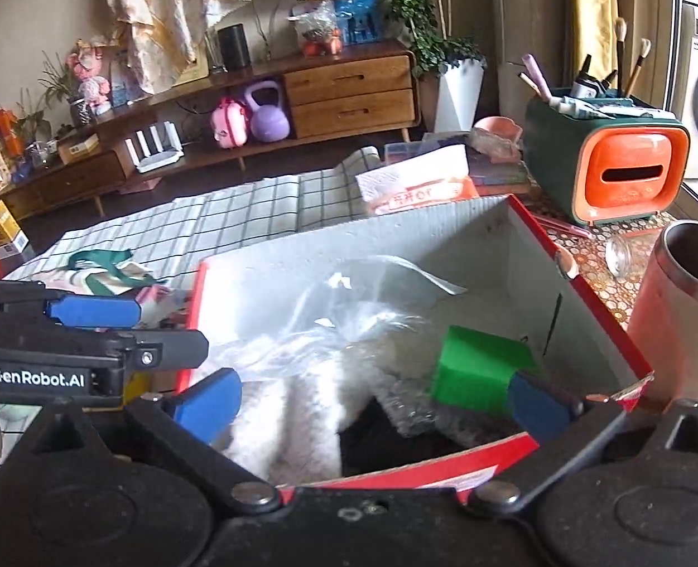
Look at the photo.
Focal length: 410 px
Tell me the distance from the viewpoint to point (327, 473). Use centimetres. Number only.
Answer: 22
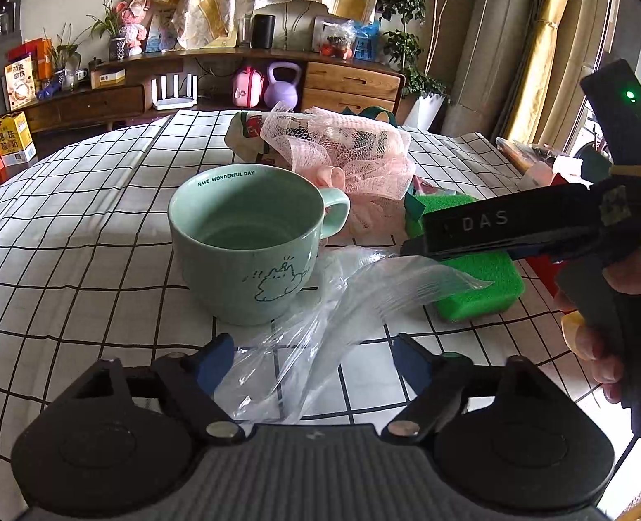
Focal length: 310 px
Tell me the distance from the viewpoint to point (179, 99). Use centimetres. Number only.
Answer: 142
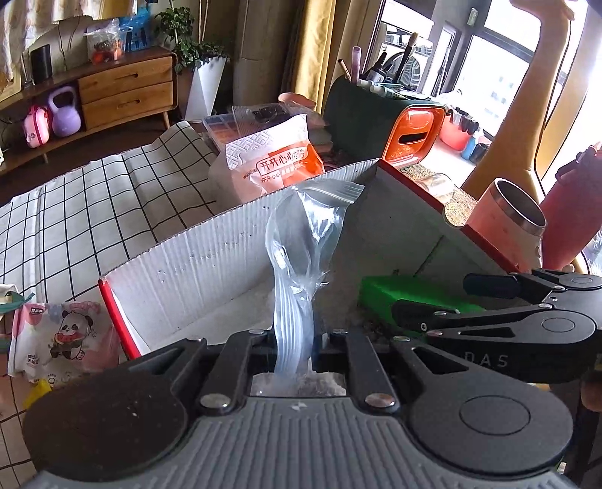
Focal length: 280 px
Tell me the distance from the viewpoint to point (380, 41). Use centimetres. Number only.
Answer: 126
